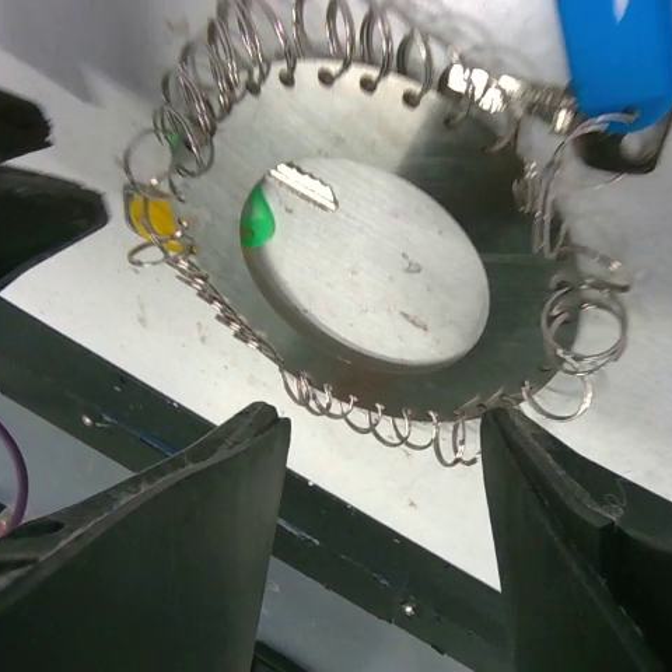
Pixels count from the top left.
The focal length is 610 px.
When laying out callouts, which side of the green tag located at [255, 213], right or left, is nearer the gripper? -> Right.
Were the blue tag located at [618, 31] and the green tag located at [255, 213] swapped, would the camera then see the blue tag located at [618, 31] to the right or left of the green tag located at [255, 213]? -> Left.
If the gripper slid straight sideways into the blue tag located at [618, 31], which side of the blue tag located at [618, 31], as the camera sees it, would take the hit, right or left? -> Left.
Of the statements the green tag located at [255, 213] is nearer or the blue tag located at [618, 31] is nearer, regarding closeness to the lens, which one holds? -> The blue tag is nearer.
Imagine walking toward the camera from a point far beyond both objects along its line of sight. Which would you reach second, the green tag located at [255, 213] or the blue tag located at [618, 31]? -> The blue tag.
